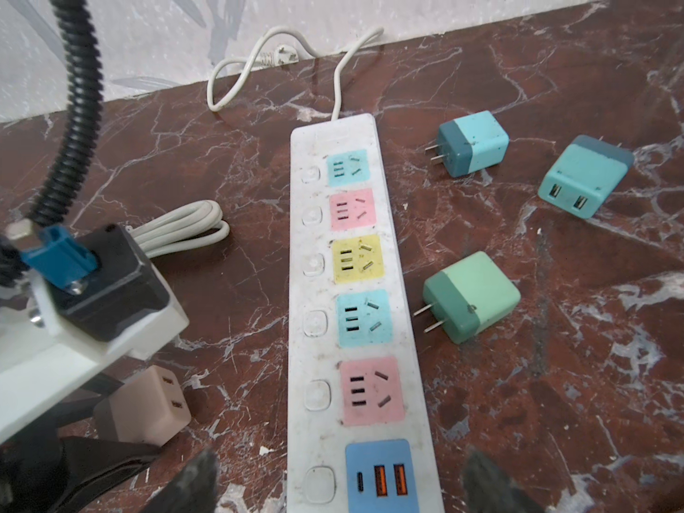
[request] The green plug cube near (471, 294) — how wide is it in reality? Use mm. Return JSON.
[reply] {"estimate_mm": 50}
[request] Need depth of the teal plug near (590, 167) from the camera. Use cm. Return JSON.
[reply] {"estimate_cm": 22.7}
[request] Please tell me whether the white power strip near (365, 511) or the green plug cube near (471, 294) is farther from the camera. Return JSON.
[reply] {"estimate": "green plug cube"}
